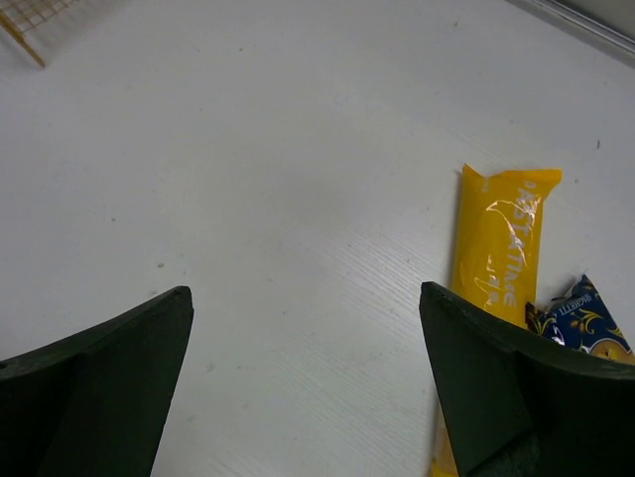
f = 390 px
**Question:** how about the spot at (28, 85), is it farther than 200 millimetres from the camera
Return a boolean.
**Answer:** true

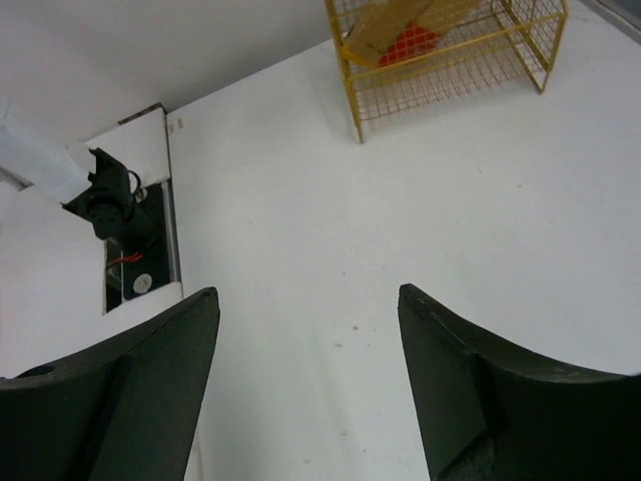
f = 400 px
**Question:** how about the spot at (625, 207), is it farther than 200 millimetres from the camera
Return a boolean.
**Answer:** true

